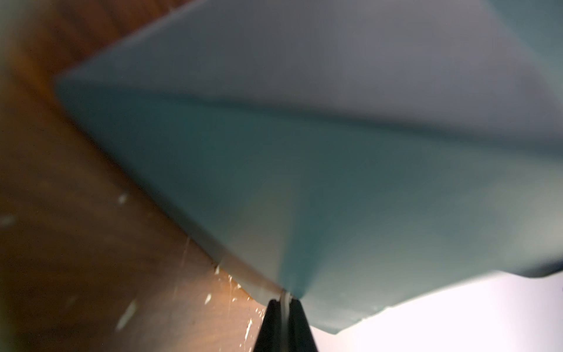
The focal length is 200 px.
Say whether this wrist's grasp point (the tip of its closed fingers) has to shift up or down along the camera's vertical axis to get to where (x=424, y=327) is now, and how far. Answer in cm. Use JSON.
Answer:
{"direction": "down", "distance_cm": 36.9}

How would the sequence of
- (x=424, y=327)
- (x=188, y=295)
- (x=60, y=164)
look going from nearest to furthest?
1. (x=60, y=164)
2. (x=188, y=295)
3. (x=424, y=327)

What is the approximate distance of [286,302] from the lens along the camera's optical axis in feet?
0.301

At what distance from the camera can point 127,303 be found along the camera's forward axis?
0.065 metres

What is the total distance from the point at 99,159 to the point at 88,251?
24 millimetres

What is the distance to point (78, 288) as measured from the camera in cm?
5.2

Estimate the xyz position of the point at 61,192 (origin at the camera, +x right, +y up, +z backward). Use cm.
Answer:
(-5.2, 0.0, -4.7)

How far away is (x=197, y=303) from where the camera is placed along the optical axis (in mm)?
97

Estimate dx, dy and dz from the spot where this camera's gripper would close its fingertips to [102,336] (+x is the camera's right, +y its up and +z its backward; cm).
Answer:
(-5.1, 1.2, 4.0)

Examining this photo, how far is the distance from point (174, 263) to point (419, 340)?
844 mm

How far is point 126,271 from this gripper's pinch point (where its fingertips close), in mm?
65

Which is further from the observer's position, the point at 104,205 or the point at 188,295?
the point at 188,295

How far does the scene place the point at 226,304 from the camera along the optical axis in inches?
4.99

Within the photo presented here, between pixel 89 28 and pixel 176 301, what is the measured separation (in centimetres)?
8.7

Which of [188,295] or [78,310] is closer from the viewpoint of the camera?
[78,310]

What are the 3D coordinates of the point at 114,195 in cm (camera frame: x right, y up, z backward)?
(-5.1, -0.1, -6.0)

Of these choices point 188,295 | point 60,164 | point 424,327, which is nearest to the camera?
point 60,164

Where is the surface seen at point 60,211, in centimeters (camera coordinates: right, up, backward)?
(-5.2, -0.4, -4.6)

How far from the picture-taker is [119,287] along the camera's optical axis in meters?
0.063

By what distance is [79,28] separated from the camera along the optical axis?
1.75 inches

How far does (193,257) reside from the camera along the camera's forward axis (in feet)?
0.302

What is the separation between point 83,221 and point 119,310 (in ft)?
0.097

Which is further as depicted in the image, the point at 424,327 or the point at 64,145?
the point at 424,327

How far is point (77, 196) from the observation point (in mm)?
50
